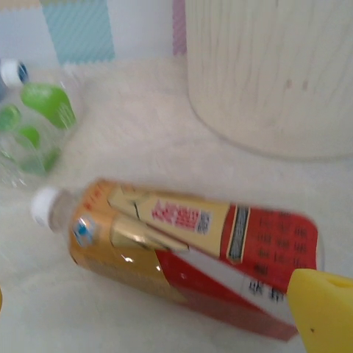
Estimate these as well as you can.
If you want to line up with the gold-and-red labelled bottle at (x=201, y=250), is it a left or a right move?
right

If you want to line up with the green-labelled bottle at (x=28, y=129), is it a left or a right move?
left

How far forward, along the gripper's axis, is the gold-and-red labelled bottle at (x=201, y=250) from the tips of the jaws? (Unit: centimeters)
5.2

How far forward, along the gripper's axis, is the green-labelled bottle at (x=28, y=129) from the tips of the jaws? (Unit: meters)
0.177

